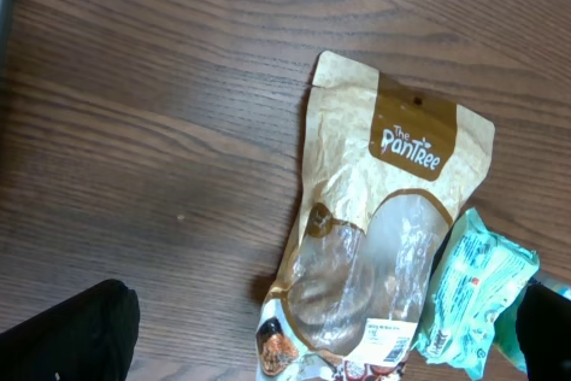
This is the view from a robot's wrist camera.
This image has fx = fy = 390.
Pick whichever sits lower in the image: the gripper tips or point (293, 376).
Point (293, 376) is lower in the image.
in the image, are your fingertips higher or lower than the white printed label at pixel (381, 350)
The fingertips are higher in the image.
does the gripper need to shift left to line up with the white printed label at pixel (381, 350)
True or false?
false
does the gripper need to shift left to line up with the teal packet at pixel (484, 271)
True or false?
false
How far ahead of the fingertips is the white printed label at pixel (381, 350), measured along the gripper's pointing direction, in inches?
To be level with the white printed label at pixel (381, 350), the gripper must still advance 4.6 inches.
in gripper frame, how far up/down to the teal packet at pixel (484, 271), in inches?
The TCP, moving up or down in the gripper's frame to center on the teal packet at pixel (484, 271), needs to go 5.2 inches down.
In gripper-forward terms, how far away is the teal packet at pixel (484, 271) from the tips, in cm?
Counting only the direction the gripper points, the teal packet at pixel (484, 271) is ahead of the jaw tips by 15.9 centimetres.
